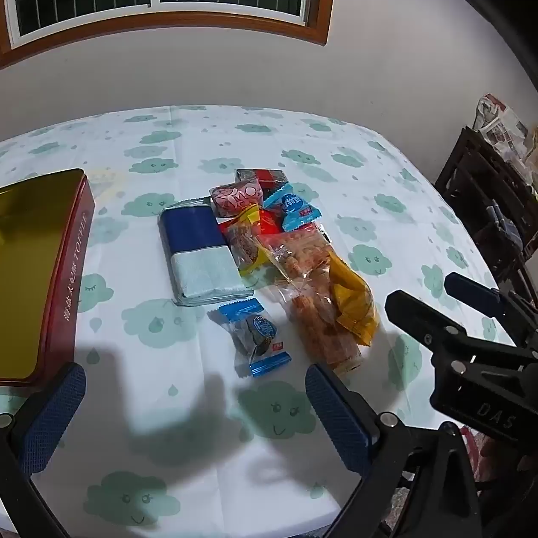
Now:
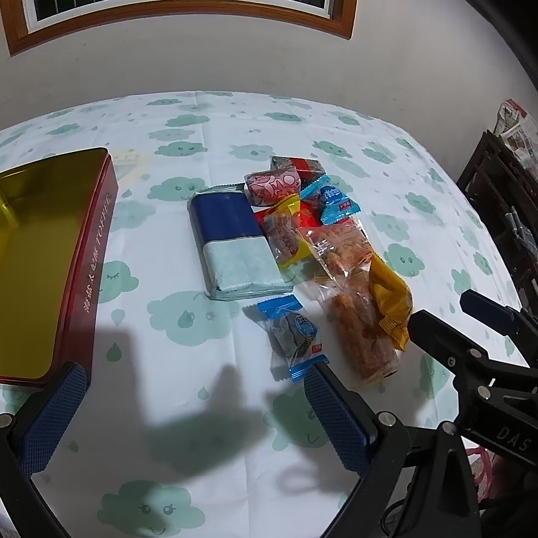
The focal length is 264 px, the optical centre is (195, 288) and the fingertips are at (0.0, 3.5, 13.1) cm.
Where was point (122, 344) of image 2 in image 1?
[99, 349]
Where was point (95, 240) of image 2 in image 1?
[73, 255]
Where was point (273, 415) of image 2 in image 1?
[239, 409]
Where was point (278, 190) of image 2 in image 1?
[241, 202]
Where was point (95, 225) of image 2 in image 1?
[72, 241]
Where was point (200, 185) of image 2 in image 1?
[170, 200]
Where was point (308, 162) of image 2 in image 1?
[271, 172]
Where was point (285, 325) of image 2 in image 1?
[245, 326]
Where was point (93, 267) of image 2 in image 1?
[72, 280]
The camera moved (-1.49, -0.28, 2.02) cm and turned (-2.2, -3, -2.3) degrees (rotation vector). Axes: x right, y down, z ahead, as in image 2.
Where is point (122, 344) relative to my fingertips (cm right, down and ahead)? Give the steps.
Same point in image 1: (99, 349)
Lens distortion: too large to triangulate
Depth ≈ 18.5 cm
Right of the camera ≈ -5.4 cm
Down from the camera ≈ 4.1 cm
From the fingertips = (right, down, depth) - fingertips = (-5.4, 4.1, 18.5) - (0.0, 3.5, 13.1) = (-5.4, 0.6, 5.4) cm
Would closing now pinch that exact spot? no
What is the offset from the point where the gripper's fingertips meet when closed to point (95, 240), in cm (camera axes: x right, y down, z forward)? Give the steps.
Same point in image 1: (73, 255)
Lens distortion: small
Without the rotation = (73, 255) rotated by (2.2, 3, 2.3) degrees = (90, 241)
Parallax in x = 90 - 95 = -5 px, too small to triangulate
Depth ≈ 20.0 cm
Right of the camera ≈ -8.2 cm
Down from the camera ≈ -3.9 cm
From the fingertips = (right, down, depth) - fingertips = (-8.2, -3.9, 20.0) - (0.0, 3.5, 13.1) = (-8.2, -7.4, 6.9) cm
Would closing now pinch that exact spot? no
